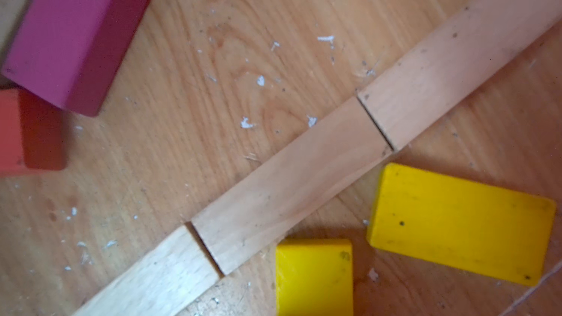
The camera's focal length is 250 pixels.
Input: Check the length of the yellow block seen at (478, 227). Tell me briefly.
Output: Around 60 mm long.
Input: Tell me the distance from the viewpoint to the yellow block seen at (478, 227). Tell me briefly.
Output: It's roughly 88 mm from the lens.
Input: If I drew a straight line from the magenta block seen at (85, 12) to the yellow block seen at (478, 227), how long would it be? Tell me briefly.
Output: 168 mm
Input: Along the viewing direction, how far away is the magenta block seen at (85, 12)? Tell me briefly.
Output: 99 mm from the camera.
